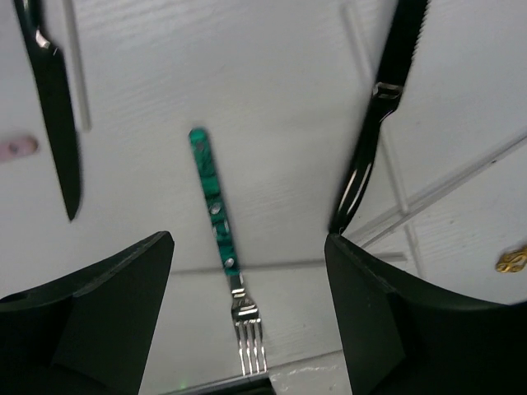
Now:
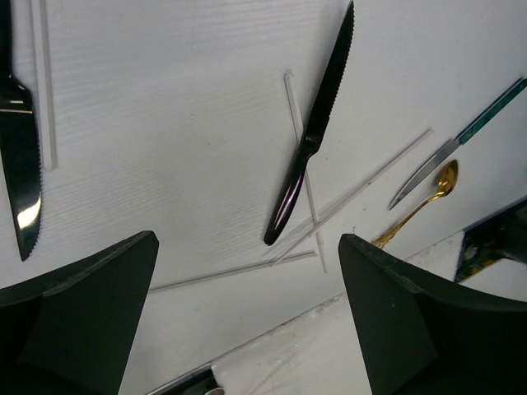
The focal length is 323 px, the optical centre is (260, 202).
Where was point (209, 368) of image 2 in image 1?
[268, 377]
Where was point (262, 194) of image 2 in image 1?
[321, 169]
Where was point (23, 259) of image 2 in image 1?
[70, 219]
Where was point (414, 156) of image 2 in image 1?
out of view
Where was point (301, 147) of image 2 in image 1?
[371, 105]
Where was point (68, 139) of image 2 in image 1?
[99, 98]
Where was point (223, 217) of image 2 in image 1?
[272, 195]
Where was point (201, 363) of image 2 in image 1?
[257, 368]
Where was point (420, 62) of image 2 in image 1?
out of view
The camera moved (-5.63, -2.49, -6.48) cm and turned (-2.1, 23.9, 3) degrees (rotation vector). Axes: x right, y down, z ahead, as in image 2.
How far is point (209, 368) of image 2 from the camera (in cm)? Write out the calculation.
Same point in image 1: (268, 377)
Lens distortion: small
Without the rotation = (268, 377) rotated by (2.1, -23.9, -3) degrees = (138, 377)
Parallax in x = 138 - 209 = -71 px
Pixels from centre = 138 - 260 = -122 px
Depth = (focal length · move right - pixels from centre · move ahead) / parallax = (323 · (-5.63) - (-122) · (-6.48)) / (-71) = (-1818.49 - 790.56) / (-71) = -2609.05 / (-71) = 36.7 cm
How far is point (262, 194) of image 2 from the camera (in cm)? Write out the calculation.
Same point in image 1: (321, 169)
Lens distortion: small
Without the rotation = (321, 169) rotated by (2.1, -23.9, -3) degrees = (182, 157)
Parallax in x = 182 - 262 = -80 px
Pixels from centre = 182 - 260 = -78 px
Depth = (focal length · move right - pixels from centre · move ahead) / parallax = (323 · (-5.63) - (-78) · (-6.48)) / (-80) = (-1818.49 - 505.44) / (-80) = -2323.93 / (-80) = 29.0 cm
